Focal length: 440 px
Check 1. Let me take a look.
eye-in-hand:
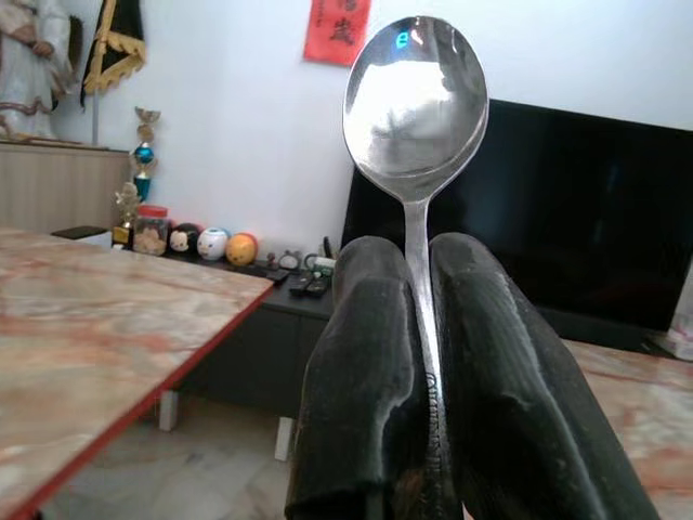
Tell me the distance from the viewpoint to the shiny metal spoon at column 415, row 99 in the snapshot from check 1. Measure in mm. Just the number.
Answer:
120
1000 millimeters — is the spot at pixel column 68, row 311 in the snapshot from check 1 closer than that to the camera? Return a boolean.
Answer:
true
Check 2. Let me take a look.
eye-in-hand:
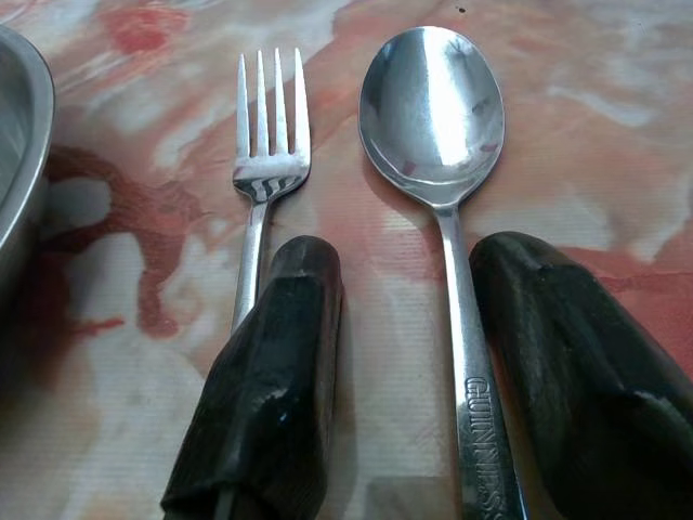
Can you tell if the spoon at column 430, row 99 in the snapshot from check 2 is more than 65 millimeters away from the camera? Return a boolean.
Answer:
true
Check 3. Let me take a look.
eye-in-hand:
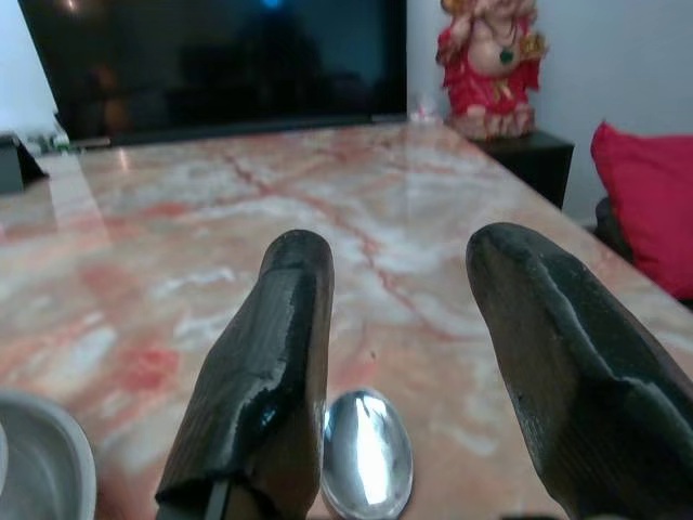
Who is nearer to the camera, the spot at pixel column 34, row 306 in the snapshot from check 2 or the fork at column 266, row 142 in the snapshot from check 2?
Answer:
spot at pixel column 34, row 306 in the snapshot from check 2
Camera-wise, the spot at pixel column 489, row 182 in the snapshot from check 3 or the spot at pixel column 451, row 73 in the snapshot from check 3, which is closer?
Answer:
spot at pixel column 489, row 182 in the snapshot from check 3
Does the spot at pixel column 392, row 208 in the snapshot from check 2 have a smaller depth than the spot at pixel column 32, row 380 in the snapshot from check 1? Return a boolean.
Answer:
true
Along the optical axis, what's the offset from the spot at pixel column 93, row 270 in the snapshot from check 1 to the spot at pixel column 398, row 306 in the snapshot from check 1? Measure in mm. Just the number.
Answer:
-734
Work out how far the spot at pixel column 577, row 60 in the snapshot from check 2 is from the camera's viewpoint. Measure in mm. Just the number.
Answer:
144
